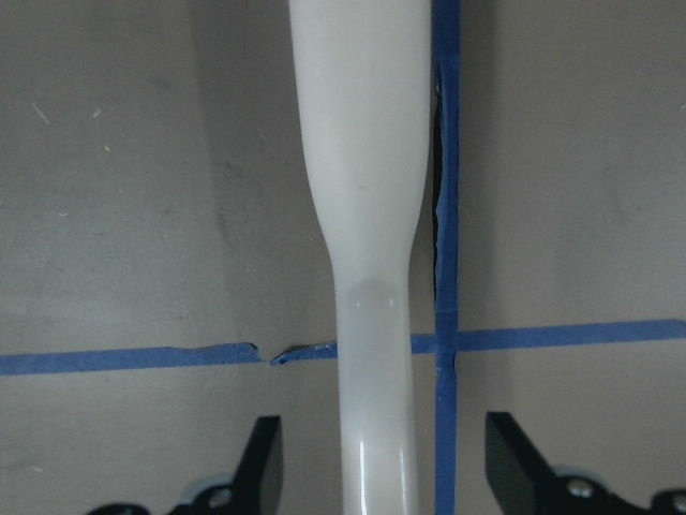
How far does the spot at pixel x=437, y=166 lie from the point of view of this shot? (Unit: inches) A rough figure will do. That's 8 in.
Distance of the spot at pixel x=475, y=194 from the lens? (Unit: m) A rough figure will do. Around 0.20 m.
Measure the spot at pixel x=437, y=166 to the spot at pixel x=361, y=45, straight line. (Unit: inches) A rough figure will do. About 3 in, straight-line.
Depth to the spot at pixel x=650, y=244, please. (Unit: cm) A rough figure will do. It's about 21 cm away.
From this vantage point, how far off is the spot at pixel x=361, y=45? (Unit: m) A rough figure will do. Maybe 0.13 m.
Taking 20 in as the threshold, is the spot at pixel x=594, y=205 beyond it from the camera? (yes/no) No
